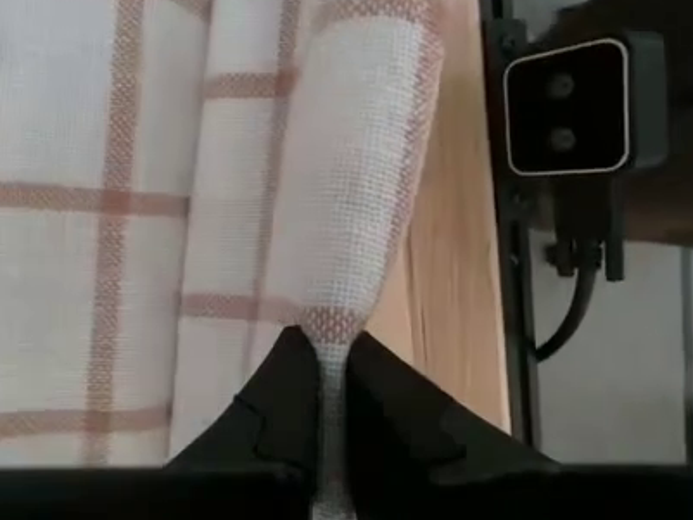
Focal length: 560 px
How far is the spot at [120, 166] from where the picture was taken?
5.7 inches.

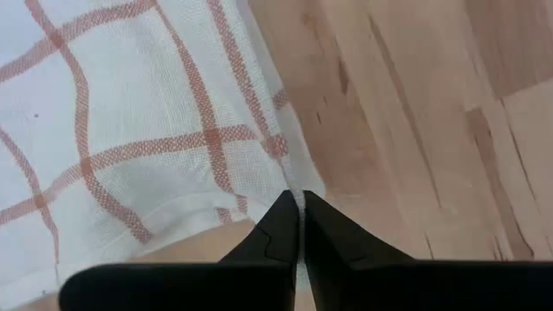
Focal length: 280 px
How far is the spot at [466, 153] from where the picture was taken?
5.4 inches.

